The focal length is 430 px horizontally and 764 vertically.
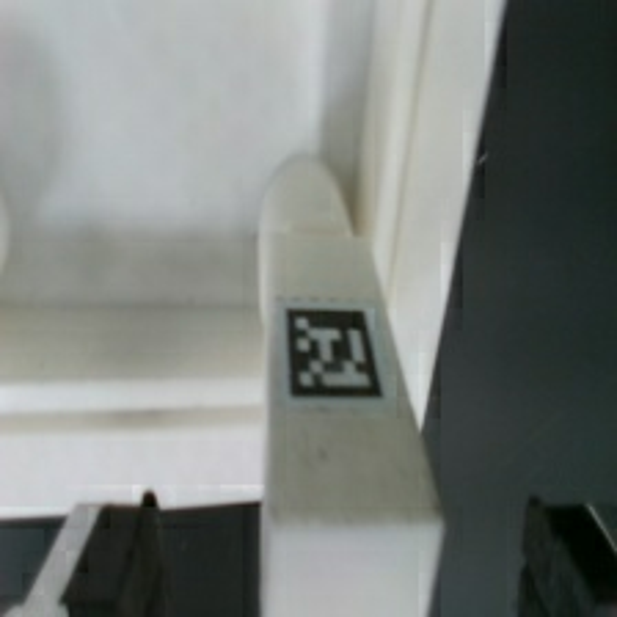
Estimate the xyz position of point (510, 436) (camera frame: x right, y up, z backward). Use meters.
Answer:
(0.099, -0.037, -0.219)

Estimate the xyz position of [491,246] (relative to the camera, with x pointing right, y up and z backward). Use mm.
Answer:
(75, 13, -183)

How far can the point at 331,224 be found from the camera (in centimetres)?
14.1

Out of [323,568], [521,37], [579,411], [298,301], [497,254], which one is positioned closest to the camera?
[323,568]

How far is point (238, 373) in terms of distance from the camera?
5.88 inches

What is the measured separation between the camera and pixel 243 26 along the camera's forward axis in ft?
0.459

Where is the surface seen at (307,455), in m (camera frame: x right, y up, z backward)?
(-0.001, -0.017, -0.086)

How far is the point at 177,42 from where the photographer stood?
0.454 ft

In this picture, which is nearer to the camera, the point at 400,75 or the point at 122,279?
the point at 400,75

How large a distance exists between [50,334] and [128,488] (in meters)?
0.039

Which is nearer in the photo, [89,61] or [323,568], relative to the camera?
[323,568]

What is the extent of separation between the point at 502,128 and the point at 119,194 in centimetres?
14.1

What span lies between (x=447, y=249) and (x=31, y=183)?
0.139 metres

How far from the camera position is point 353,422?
91 mm

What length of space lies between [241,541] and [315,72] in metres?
0.131

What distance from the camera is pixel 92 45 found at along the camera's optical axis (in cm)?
13.5

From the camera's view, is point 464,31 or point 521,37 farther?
point 521,37

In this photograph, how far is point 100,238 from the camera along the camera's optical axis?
0.505ft

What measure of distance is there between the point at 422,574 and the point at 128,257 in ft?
0.396

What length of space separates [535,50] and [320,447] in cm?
12.7

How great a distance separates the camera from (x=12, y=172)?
0.143 m

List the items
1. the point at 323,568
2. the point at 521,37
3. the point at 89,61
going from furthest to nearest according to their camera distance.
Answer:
the point at 521,37, the point at 89,61, the point at 323,568

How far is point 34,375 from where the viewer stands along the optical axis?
137 mm
